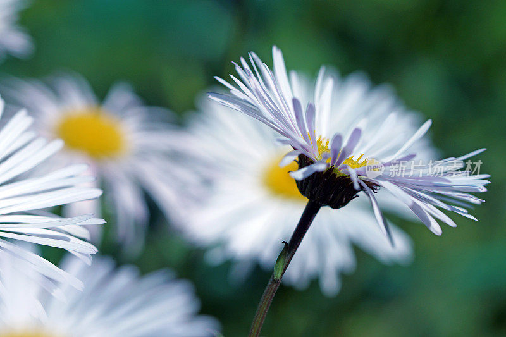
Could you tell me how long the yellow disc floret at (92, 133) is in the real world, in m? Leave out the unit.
0.015
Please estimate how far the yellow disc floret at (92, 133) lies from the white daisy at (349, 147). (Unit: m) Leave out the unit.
0.108
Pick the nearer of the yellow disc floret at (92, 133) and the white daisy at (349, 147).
white daisy
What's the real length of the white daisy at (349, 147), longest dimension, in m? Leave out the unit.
0.035
